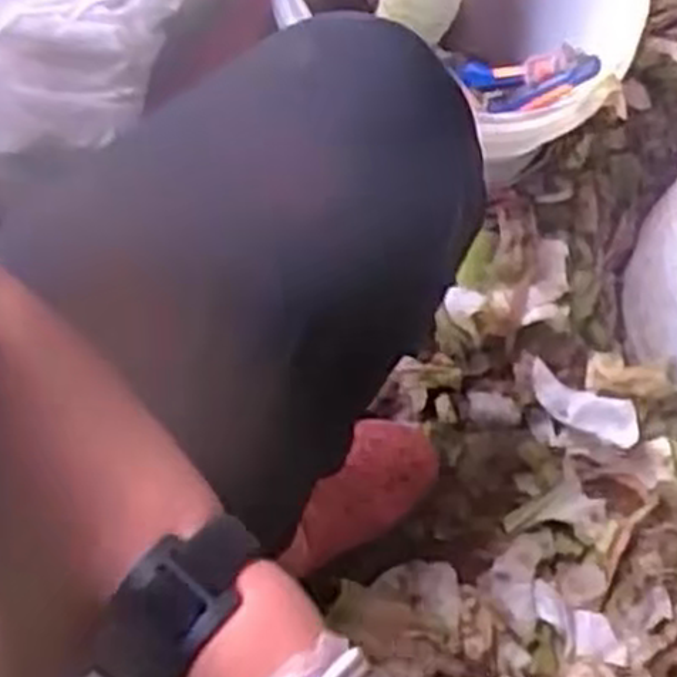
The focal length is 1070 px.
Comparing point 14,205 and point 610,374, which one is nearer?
point 14,205

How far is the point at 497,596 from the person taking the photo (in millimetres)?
742

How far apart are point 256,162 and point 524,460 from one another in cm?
39.2

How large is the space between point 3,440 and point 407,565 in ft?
1.438

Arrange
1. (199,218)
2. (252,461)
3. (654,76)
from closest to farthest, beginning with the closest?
1. (199,218)
2. (252,461)
3. (654,76)

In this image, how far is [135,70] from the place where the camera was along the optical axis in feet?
1.922

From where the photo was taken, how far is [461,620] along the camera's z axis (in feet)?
2.526

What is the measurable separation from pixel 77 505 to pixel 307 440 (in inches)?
8.25

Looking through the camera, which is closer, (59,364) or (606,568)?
(59,364)

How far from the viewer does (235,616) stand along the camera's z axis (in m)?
0.376

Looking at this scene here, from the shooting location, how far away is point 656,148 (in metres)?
0.821

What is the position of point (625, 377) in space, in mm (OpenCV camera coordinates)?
(210, 28, 792)

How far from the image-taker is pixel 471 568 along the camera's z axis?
782 mm

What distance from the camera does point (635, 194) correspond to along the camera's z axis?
0.819m

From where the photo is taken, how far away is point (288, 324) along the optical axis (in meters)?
0.543

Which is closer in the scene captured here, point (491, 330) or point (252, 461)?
point (252, 461)

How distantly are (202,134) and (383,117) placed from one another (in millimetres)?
87

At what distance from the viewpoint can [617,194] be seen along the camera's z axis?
2.673 feet

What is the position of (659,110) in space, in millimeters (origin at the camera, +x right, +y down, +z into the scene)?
(250, -178, 832)

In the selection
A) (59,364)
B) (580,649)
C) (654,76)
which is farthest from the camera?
(654,76)

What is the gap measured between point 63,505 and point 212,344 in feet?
0.576

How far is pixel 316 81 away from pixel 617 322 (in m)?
0.414

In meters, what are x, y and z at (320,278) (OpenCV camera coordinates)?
(-0.009, -0.030, 0.525)
